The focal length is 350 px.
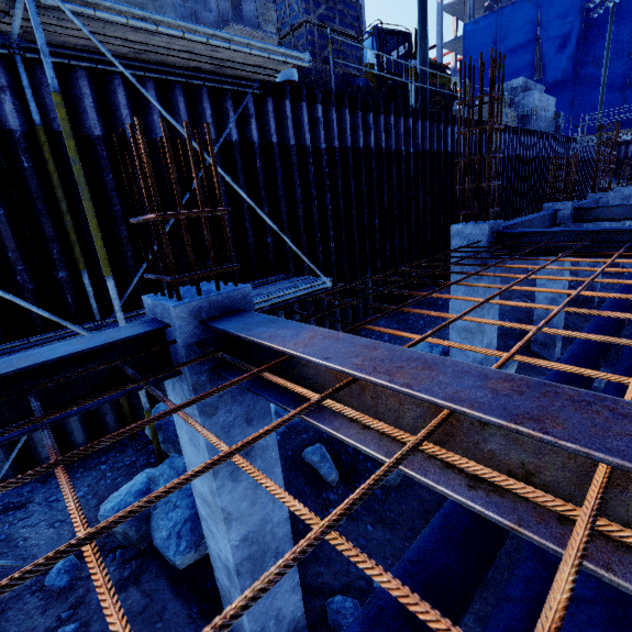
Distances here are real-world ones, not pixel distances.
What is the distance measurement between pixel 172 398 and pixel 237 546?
1.37m

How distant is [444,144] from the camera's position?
12801 millimetres

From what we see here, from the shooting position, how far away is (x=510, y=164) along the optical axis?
17134 millimetres

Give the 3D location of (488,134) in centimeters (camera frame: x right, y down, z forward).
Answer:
(253, -266, 521)

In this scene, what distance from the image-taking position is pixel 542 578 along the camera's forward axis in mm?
3082

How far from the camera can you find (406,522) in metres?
5.79

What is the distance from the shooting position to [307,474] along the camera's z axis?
5393mm

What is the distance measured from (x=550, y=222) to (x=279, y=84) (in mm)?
7129

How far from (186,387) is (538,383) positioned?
219 cm

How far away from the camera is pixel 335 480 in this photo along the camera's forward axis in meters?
5.51

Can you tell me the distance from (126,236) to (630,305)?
1259cm

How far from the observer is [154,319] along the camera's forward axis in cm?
259

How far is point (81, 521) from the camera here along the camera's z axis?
3.34 ft

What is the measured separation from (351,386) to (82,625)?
427 centimetres

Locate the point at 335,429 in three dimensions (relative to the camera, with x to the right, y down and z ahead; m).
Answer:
(0.09, 0.54, 1.67)

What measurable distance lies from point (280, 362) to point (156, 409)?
4603mm

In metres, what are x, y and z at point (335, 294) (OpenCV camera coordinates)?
(0.55, -0.60, 9.81)

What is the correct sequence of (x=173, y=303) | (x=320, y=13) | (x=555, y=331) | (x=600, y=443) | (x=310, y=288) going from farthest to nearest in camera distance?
(x=320, y=13)
(x=310, y=288)
(x=173, y=303)
(x=555, y=331)
(x=600, y=443)

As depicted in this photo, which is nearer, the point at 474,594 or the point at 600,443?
the point at 600,443

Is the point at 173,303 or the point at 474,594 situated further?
the point at 474,594

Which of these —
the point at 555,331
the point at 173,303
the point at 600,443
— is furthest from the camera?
the point at 173,303

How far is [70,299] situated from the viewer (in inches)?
221

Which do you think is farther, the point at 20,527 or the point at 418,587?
the point at 20,527
